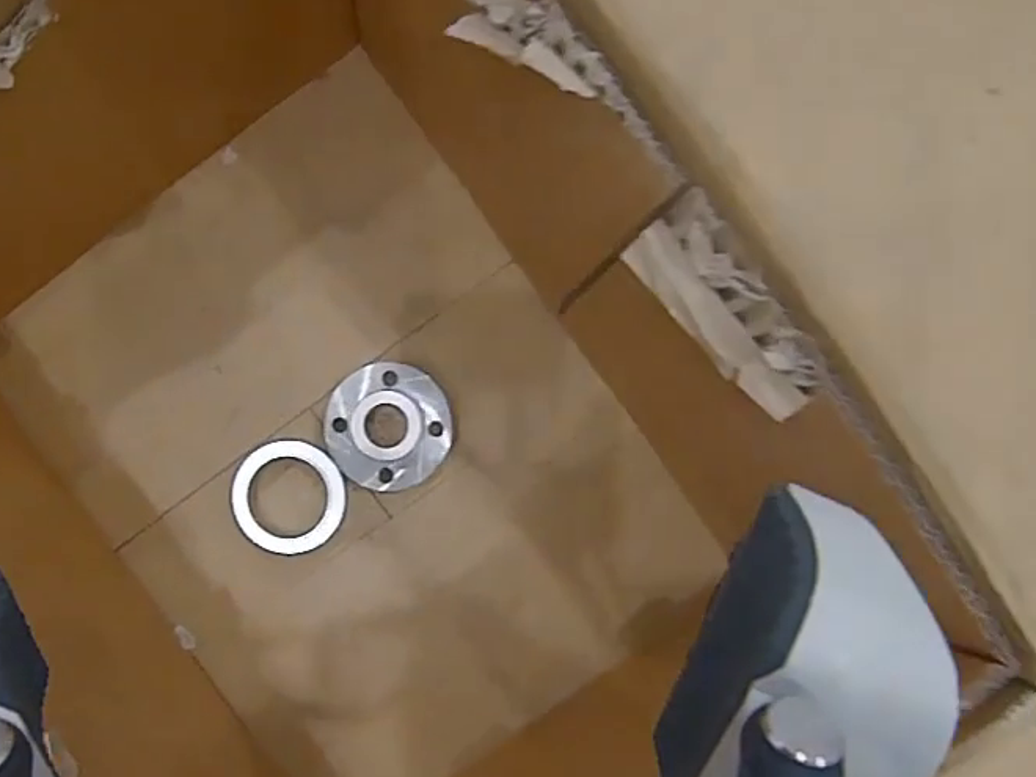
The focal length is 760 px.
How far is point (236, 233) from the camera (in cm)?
33.1
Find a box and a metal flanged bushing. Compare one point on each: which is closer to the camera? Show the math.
Box: at (24, 58), depth ≈ 21.7 cm
Metal flanged bushing: at (386, 432), depth ≈ 33.7 cm
Comparison: 21.7 < 33.7
Closer to the camera: box
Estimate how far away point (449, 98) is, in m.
0.273
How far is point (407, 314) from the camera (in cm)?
33.3
